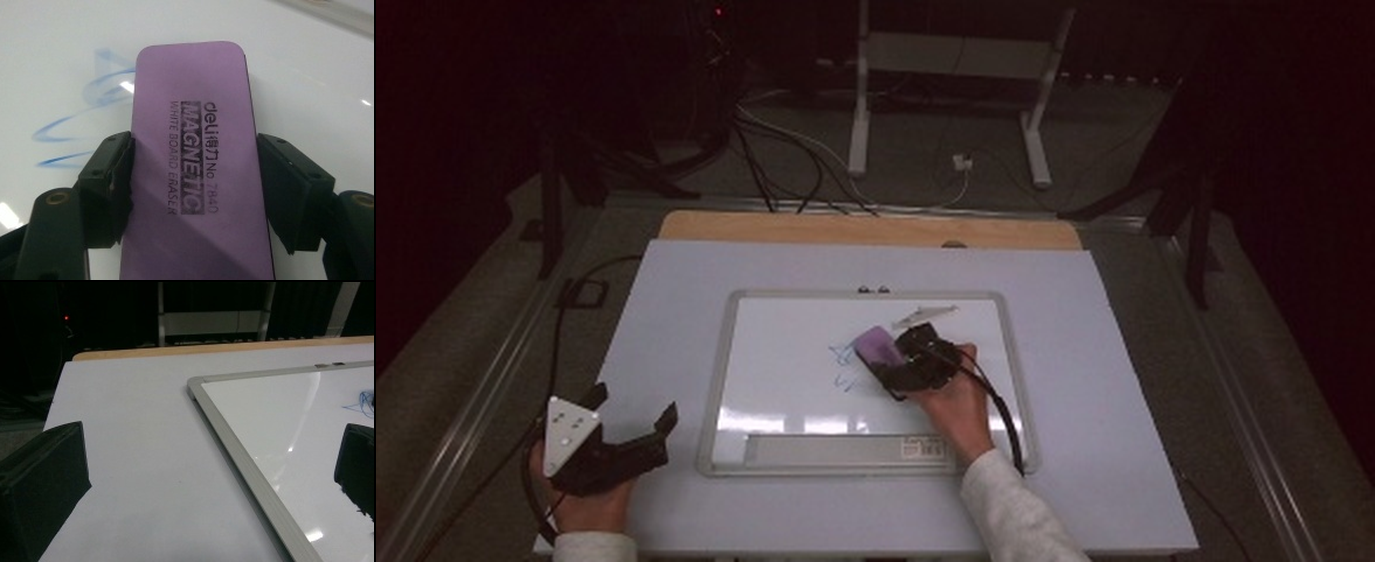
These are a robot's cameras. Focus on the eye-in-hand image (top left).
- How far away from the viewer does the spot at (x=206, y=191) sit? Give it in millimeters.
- Depth: 83 mm.
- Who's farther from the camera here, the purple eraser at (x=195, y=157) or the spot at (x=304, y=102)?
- I think the spot at (x=304, y=102).
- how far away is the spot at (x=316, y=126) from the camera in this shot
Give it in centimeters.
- Somewhere near 13.3 cm.
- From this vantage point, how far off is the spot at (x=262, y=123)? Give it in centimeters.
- 13.5 cm from the camera.
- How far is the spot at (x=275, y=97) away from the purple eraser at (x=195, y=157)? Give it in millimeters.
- Somewhere around 75 mm.
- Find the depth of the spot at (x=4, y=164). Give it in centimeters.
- Roughly 12.9 cm.
